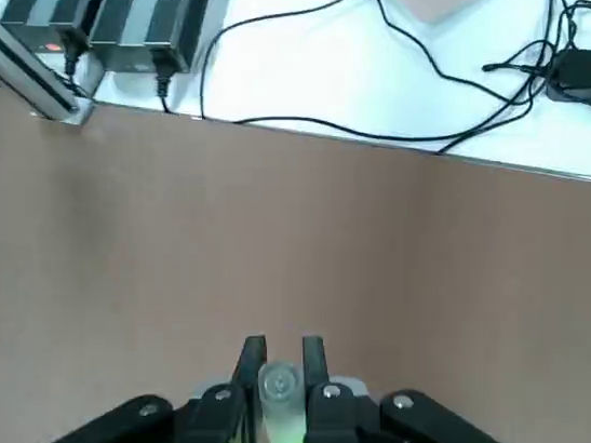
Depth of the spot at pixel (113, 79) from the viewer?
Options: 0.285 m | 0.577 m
0.577 m

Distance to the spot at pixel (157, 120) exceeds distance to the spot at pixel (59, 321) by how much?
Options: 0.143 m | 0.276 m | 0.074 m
0.074 m

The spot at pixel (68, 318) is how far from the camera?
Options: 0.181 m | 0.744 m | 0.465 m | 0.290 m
0.465 m

